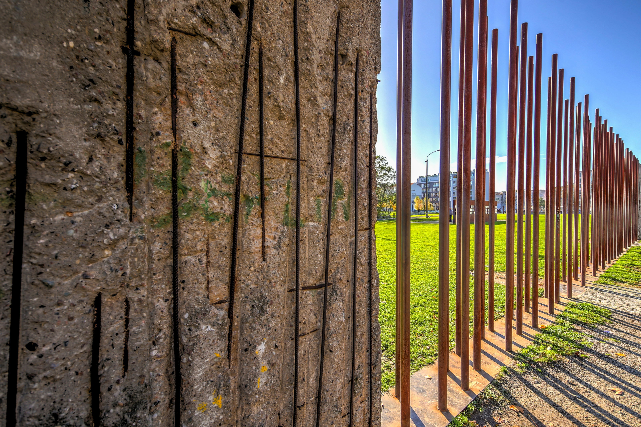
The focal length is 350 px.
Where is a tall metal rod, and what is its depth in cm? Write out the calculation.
Position in the image: (483, 173)
Edge pixels: (483, 337), (486, 15)
Apparent span = sqrt((486 - 483)^2 + (337 - 15)^2) = 322 px
Actual span ≈ 342.9 cm
Depth = focal length * actual span / apparent span = 350 * 342.9 / 322 = 372.7 cm
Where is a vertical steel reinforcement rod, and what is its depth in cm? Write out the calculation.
Position in the image: (522, 176)
Edge pixels: (519, 332), (524, 22)
Apparent span = sqrt((524 - 519)^2 + (332 - 22)^2) = 310 px
Actual span ≈ 365.4 cm
Depth = focal length * actual span / apparent span = 350 * 365.4 / 310 = 412.5 cm
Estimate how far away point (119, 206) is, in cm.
176.0
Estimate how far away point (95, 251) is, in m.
1.72
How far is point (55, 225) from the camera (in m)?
1.66
